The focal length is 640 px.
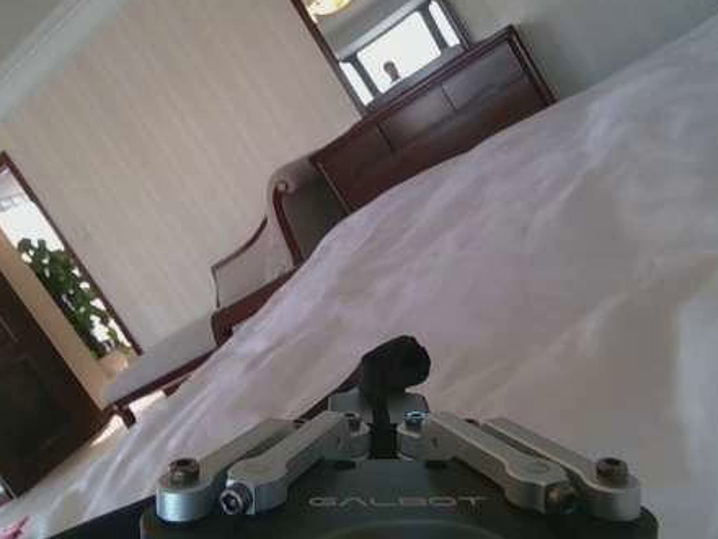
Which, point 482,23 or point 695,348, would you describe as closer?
point 695,348

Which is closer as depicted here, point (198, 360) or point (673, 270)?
point (673, 270)

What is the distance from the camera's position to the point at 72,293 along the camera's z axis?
504.9 cm

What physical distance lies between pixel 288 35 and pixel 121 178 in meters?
1.516

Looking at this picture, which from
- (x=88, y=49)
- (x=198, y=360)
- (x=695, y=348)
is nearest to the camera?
(x=695, y=348)

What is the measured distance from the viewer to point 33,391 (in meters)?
4.764

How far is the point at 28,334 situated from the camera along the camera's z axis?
4.879 metres

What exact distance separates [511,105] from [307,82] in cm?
126.3

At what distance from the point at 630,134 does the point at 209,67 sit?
3.487 m

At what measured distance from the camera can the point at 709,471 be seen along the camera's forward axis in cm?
22.1

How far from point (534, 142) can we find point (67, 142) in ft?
12.990

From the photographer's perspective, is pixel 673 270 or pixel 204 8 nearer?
pixel 673 270

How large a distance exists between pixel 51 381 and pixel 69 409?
0.842ft

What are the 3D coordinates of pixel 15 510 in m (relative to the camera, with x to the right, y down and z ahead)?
(-2.221, 1.558, 4.073)

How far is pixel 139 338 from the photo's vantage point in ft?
15.036

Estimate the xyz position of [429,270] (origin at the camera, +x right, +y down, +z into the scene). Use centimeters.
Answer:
(7.2, 0.1, 65.7)

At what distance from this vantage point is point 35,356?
4.862 metres

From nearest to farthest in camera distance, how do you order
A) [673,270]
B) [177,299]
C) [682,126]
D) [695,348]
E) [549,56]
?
[695,348]
[673,270]
[682,126]
[549,56]
[177,299]

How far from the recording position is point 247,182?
395.8 centimetres

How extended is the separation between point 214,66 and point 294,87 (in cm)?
52.0

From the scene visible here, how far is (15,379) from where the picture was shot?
4.687 metres

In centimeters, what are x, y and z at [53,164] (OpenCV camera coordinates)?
(-210.0, -72.3, 430.6)

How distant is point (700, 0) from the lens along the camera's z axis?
2990 millimetres
